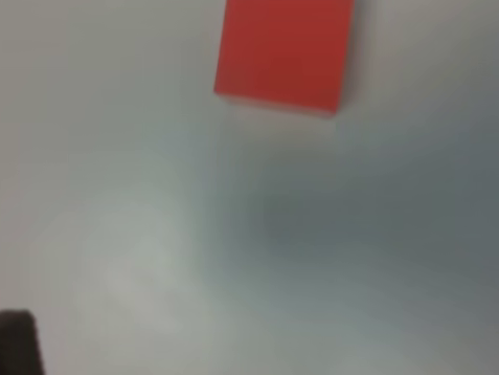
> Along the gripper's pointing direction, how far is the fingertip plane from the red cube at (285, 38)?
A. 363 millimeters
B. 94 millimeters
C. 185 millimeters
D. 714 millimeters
B. 94 millimeters
